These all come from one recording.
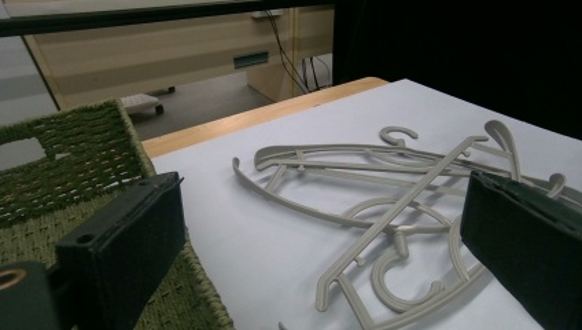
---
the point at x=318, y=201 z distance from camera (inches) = 14.8
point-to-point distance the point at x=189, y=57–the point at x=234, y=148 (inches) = 45.8
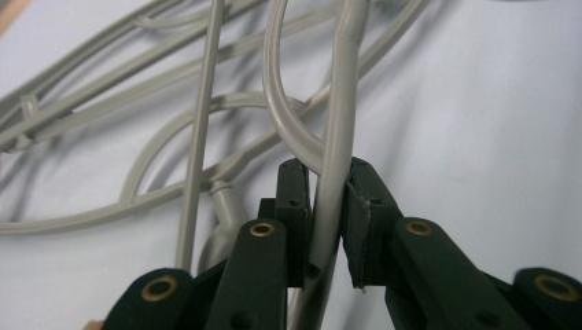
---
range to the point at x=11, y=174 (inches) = 8.7
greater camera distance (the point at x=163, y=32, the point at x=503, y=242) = point at x=163, y=32
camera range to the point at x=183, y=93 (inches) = 8.2
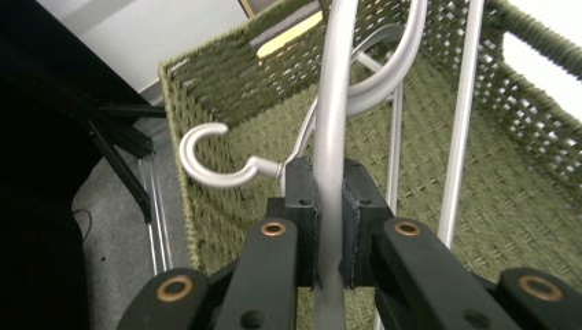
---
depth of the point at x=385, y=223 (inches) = 3.0
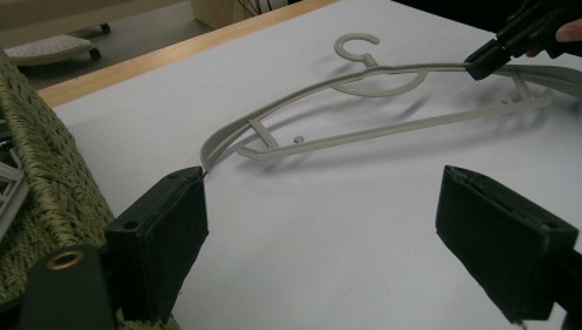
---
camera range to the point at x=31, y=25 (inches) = 42.2
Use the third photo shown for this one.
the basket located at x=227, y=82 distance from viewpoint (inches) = 13.1
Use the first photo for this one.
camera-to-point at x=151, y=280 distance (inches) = 2.9
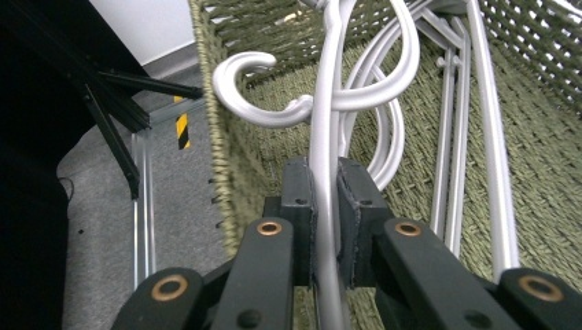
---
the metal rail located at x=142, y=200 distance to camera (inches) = 42.3
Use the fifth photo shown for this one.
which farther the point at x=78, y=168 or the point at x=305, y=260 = point at x=78, y=168
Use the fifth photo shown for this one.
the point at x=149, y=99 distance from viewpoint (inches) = 52.5
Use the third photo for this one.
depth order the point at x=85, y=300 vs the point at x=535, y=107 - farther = point at x=85, y=300
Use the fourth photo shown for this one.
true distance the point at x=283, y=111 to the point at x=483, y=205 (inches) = 11.5
